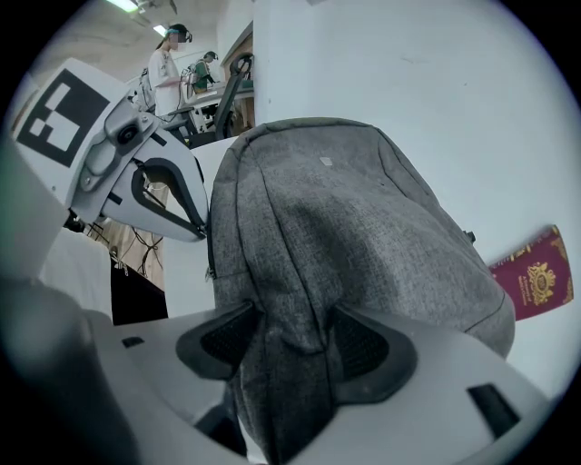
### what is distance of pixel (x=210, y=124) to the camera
185.4 centimetres

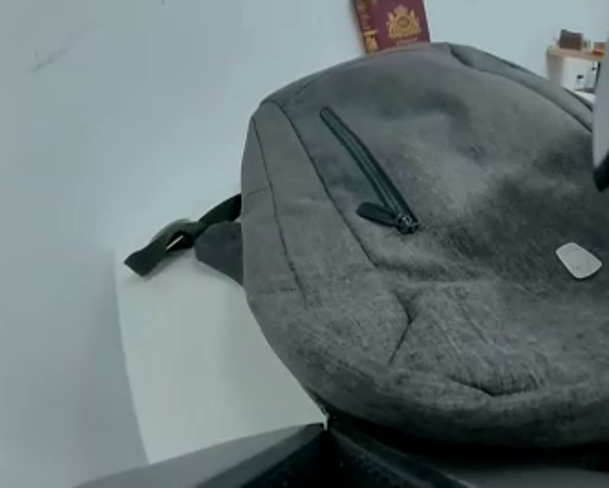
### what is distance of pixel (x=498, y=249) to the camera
12.7 centimetres

